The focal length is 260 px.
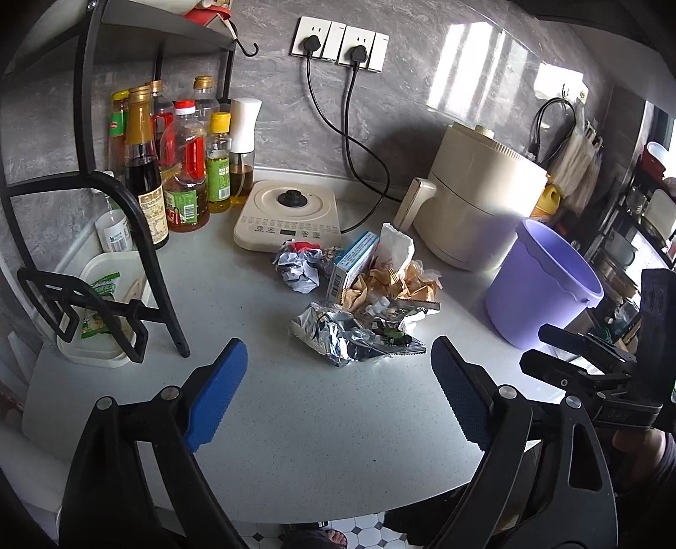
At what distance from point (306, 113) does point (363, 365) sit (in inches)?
18.22

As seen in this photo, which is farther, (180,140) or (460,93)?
(460,93)

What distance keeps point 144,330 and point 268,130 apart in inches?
17.17

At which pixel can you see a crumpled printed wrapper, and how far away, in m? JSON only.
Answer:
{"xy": [298, 266], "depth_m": 0.321}

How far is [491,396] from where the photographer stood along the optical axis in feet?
0.224

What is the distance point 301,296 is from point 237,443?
0.675 ft

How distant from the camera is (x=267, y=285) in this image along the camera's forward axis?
13.55 inches

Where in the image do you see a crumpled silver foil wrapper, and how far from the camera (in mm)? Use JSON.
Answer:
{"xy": [351, 334], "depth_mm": 271}

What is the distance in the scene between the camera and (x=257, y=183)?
19.83 inches

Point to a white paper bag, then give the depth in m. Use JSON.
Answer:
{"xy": [395, 247], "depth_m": 0.370}

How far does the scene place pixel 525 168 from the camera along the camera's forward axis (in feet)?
1.071

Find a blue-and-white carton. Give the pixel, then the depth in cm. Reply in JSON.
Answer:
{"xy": [355, 262], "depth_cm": 32.2}

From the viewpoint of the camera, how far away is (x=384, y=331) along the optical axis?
0.294 metres

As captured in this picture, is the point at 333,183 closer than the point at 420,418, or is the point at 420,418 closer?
the point at 420,418

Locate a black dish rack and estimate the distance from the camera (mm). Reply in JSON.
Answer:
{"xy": [127, 253], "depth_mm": 289}

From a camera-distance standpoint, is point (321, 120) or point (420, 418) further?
point (321, 120)

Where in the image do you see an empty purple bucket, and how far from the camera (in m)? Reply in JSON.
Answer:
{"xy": [545, 278], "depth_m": 0.268}

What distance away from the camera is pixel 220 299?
1.009ft

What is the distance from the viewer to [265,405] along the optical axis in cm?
22.5

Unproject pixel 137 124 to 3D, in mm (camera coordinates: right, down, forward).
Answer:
(-255, -187, 218)

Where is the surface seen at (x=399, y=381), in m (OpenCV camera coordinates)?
(0.072, 0.128, 0.277)

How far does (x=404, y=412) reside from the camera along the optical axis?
0.247 meters

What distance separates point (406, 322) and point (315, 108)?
0.430m
